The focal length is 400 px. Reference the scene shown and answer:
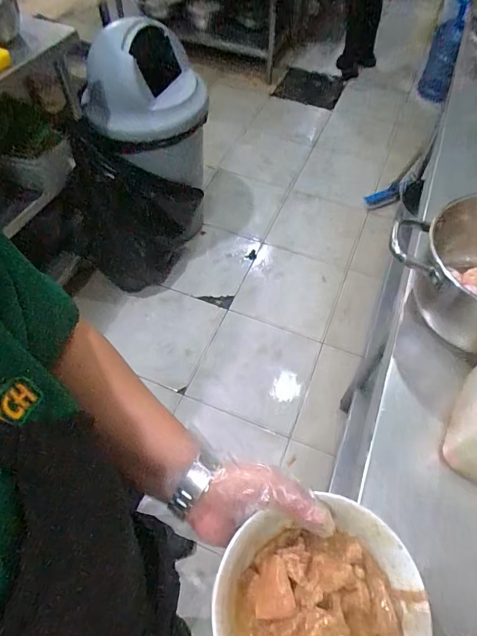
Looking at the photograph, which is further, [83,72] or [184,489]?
[83,72]

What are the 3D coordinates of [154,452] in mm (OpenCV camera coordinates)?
(-77, 122, 366)

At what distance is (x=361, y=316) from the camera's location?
5.581 ft

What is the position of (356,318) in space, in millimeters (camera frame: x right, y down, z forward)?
(500, 1, 1697)

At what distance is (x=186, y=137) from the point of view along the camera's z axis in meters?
1.62

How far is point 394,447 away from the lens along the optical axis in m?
0.50

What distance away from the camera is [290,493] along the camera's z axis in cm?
33.7

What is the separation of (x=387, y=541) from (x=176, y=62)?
1957mm

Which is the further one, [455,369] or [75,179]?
[75,179]

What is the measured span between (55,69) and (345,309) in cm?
143.3

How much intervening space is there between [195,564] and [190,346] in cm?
82.5

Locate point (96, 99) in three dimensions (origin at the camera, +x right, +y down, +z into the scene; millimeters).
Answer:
(-606, -934, 1716)

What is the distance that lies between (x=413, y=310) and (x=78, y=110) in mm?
1485

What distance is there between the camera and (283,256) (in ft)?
6.56

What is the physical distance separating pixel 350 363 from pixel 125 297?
1054 mm

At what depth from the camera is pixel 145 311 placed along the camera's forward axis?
6.110 feet

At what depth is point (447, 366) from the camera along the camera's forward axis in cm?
55.2

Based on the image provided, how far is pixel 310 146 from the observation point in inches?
101.32

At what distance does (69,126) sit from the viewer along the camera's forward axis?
1.56m

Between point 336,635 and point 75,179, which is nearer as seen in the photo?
point 336,635

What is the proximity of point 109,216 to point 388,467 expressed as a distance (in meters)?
1.64

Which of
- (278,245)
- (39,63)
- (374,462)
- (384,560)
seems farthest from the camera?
(278,245)

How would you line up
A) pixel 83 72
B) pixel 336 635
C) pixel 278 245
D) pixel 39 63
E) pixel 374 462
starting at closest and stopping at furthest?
pixel 336 635 < pixel 374 462 < pixel 39 63 < pixel 83 72 < pixel 278 245
